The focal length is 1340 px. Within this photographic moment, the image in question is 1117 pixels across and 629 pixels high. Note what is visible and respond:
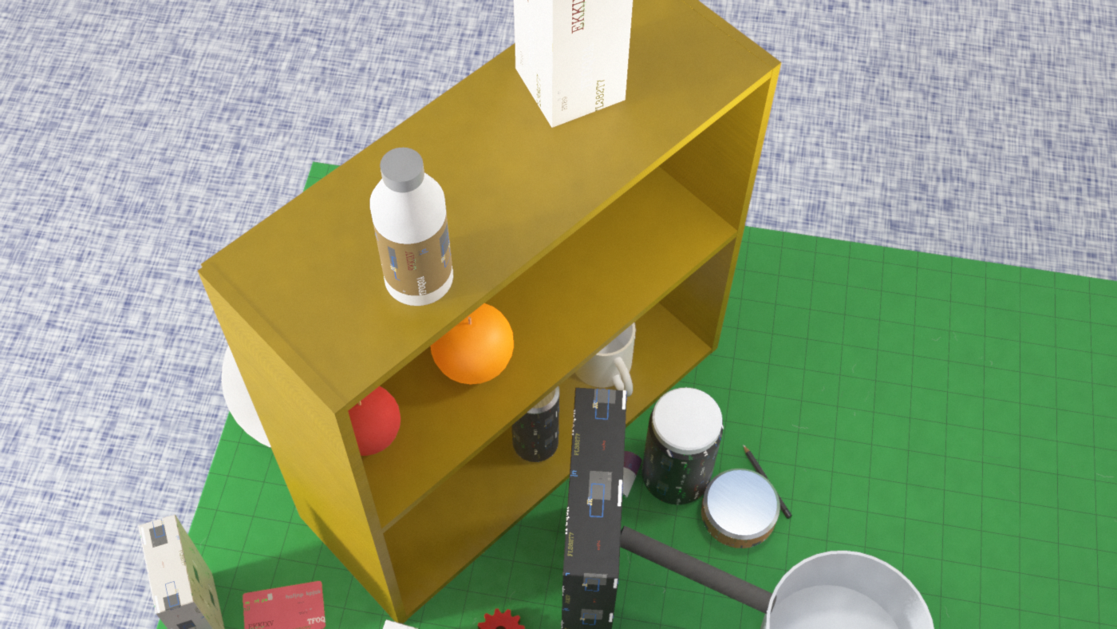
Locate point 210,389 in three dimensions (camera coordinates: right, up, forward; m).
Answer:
(-0.592, -0.127, 2.287)

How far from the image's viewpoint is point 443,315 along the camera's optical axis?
1.052m

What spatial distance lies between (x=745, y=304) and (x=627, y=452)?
0.263m

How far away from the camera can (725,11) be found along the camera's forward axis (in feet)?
8.967

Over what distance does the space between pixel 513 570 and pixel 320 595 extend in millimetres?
213

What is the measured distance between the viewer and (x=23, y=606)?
2093 millimetres

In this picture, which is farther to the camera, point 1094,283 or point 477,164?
point 1094,283

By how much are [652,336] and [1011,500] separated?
45.4 cm

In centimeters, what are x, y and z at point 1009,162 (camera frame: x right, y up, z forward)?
(85.4, 28.8, 254.4)

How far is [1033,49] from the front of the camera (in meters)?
2.687

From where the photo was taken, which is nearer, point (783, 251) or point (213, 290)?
point (213, 290)

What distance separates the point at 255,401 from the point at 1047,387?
938 millimetres

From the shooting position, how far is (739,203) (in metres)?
1.364

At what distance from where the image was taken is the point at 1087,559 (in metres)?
1.498

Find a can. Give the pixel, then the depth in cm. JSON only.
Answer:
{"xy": [740, 508], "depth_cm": 148.9}

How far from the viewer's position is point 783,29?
106.66 inches

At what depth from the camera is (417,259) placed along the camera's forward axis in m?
1.001

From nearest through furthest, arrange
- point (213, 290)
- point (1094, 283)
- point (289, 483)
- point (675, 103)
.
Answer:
point (213, 290) < point (675, 103) < point (289, 483) < point (1094, 283)

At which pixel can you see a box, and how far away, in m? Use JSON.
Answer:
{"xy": [179, 577], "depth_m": 1.302}
